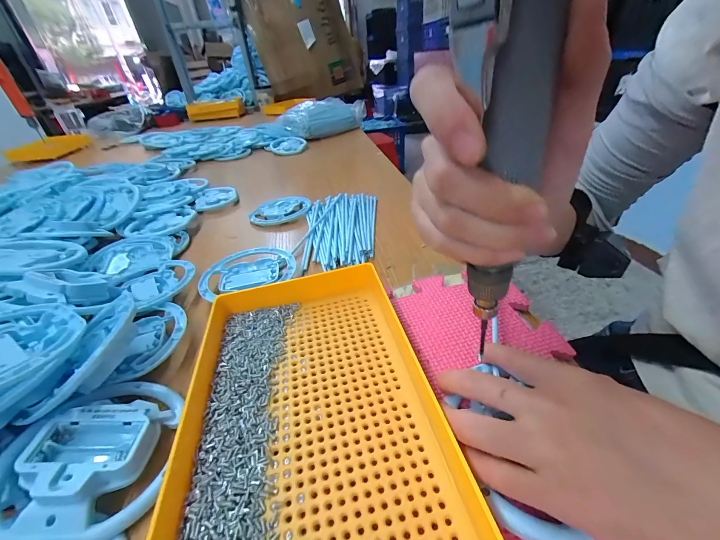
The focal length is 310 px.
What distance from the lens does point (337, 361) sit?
0.237 m

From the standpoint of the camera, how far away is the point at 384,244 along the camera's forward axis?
41.9cm

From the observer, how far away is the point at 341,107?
1082mm

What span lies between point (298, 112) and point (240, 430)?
1055mm

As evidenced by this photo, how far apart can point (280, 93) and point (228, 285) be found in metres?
1.599

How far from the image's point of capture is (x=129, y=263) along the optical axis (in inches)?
15.74

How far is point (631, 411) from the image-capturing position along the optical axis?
136 millimetres

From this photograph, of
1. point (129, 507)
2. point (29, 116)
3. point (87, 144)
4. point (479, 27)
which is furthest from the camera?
point (87, 144)

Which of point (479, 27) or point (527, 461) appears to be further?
point (527, 461)

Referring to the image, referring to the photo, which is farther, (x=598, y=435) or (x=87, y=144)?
(x=87, y=144)

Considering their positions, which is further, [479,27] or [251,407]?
[251,407]

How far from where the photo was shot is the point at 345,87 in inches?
75.17

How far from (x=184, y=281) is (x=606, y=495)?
14.79 inches

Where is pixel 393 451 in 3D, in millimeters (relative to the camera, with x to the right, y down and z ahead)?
(19, 105, 179)

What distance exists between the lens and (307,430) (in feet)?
0.637

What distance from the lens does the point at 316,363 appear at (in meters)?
0.237

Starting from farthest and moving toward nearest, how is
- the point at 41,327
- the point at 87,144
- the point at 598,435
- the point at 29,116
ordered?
the point at 87,144, the point at 29,116, the point at 41,327, the point at 598,435

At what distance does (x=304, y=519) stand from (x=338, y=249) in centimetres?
28.2

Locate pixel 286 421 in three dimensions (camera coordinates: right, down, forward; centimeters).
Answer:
(-4.8, 9.9, 20.1)

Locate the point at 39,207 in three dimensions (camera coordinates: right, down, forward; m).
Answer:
(-0.527, -0.103, 0.505)

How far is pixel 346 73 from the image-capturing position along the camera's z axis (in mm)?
1869

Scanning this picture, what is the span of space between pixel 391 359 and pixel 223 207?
46.8 centimetres

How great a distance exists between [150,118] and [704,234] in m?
1.819
